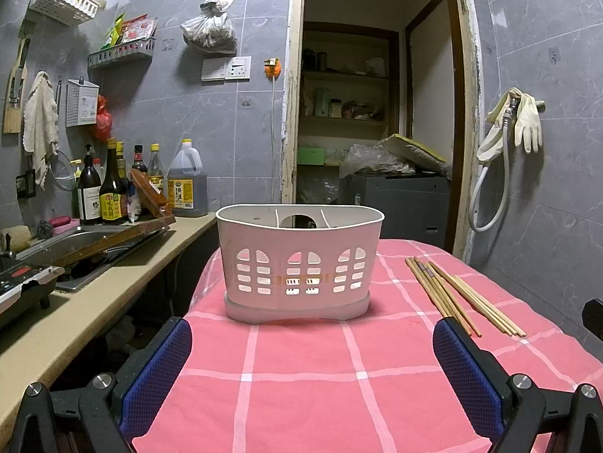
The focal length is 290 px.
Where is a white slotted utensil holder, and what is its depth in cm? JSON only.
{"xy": [298, 269], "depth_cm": 30.7}
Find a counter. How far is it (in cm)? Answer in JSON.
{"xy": [75, 310], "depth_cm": 28.5}
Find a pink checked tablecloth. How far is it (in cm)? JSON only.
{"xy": [303, 413], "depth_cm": 19.7}
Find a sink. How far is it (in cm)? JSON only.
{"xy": [76, 240], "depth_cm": 59.2}
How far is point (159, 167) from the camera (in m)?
0.899
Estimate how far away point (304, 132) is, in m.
2.173
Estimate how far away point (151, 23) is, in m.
0.704
